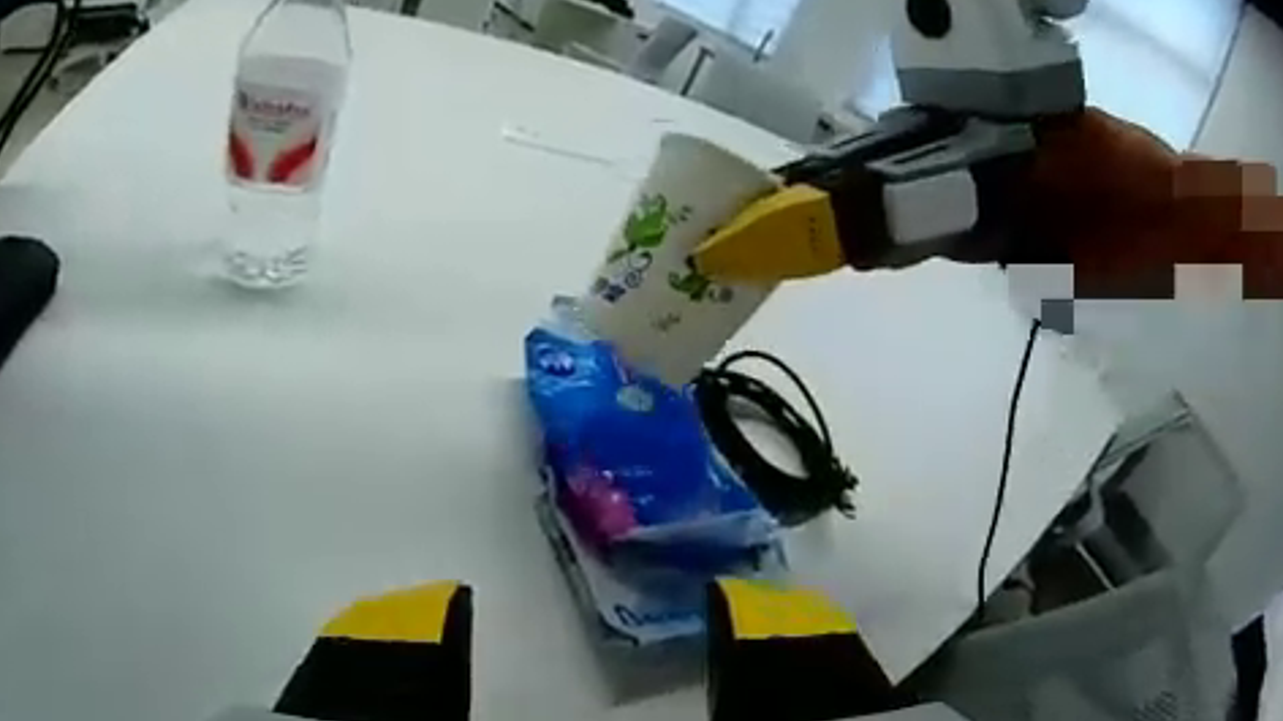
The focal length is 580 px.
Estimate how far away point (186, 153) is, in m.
0.325
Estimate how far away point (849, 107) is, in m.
2.697
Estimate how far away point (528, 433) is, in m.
0.267
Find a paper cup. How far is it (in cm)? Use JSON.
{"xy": [667, 314], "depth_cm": 19.7}
